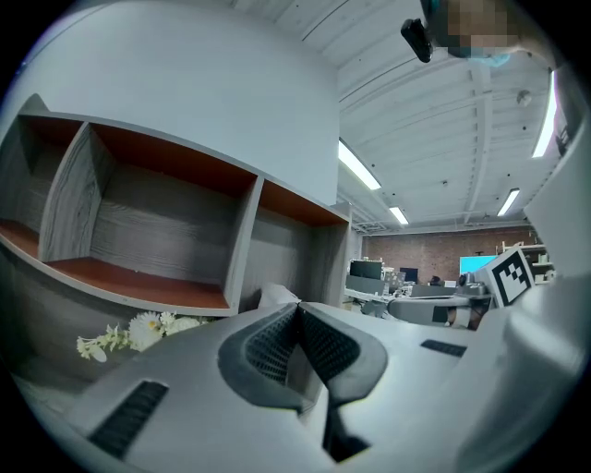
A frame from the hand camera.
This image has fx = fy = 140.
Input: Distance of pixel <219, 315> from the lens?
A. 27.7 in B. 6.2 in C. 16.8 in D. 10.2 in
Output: B
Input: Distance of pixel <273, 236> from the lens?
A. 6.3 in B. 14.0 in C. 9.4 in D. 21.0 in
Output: B
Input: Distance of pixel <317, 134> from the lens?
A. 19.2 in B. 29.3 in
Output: A
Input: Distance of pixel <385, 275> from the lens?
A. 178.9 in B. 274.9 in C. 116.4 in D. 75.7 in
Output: D
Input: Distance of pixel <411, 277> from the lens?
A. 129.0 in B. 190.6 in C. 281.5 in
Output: A
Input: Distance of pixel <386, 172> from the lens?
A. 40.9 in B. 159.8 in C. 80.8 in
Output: C
